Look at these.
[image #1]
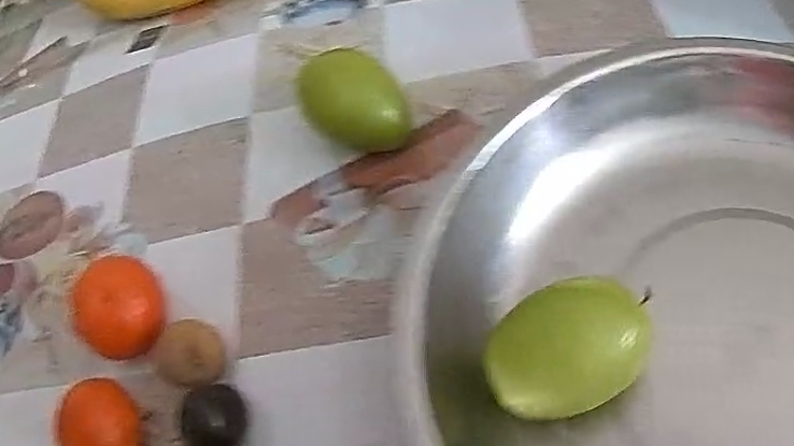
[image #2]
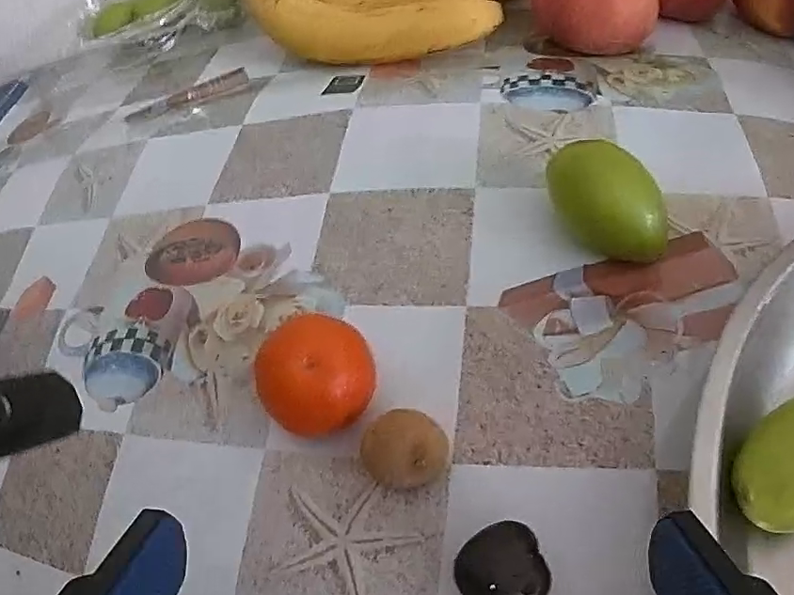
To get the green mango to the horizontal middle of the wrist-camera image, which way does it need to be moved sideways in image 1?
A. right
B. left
B

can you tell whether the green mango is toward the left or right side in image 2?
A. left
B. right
B

